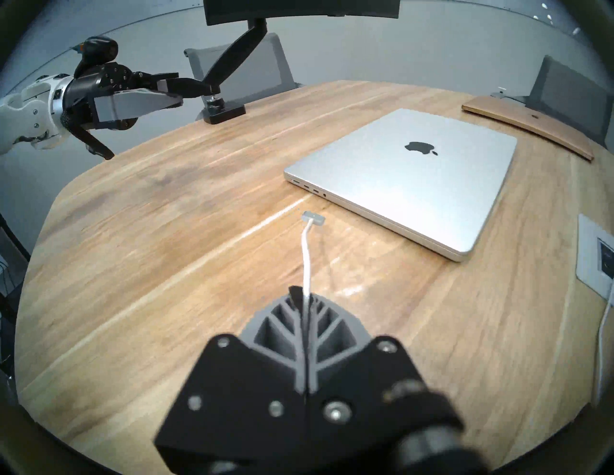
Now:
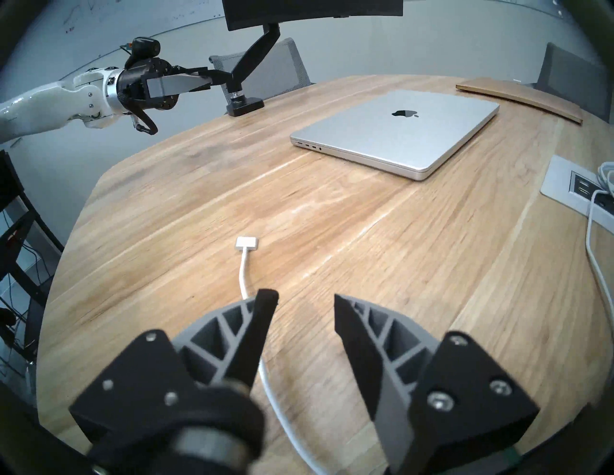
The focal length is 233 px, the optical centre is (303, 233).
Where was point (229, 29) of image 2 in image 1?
[208, 23]
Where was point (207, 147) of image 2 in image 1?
[177, 170]
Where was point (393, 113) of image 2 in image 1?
[407, 146]
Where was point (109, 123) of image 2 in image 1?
[58, 142]
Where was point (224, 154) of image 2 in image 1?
[199, 184]
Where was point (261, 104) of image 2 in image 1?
[242, 111]
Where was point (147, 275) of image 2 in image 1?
[112, 397]
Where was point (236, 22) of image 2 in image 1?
[216, 15]
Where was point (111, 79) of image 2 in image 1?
[58, 91]
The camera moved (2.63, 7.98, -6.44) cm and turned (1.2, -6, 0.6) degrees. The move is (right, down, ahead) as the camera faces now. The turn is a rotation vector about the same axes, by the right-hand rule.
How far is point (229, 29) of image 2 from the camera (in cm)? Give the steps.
Same point in image 1: (208, 23)
Lens distortion: too large to triangulate
Estimated depth ≈ 43.7 cm
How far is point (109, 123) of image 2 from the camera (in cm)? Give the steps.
Same point in image 1: (58, 142)
Lens distortion: too large to triangulate
Estimated depth ≈ 35.6 cm
